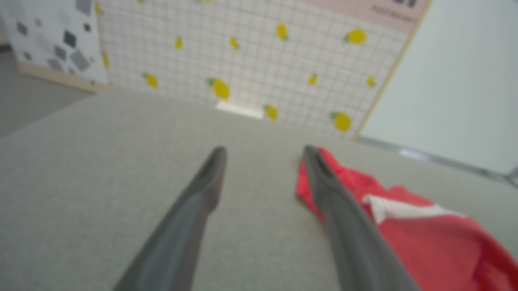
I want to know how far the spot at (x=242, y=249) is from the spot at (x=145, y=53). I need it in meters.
Around 0.961m.
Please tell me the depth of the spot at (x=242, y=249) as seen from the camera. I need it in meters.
Around 0.189m.
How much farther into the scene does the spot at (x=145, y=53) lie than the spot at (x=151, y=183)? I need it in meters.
Around 0.636m.
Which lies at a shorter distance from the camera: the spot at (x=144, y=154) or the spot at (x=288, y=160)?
The spot at (x=144, y=154).
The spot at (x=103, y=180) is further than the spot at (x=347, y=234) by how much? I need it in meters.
Around 0.158m.
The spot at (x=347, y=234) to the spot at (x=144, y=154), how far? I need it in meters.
Around 0.272m.
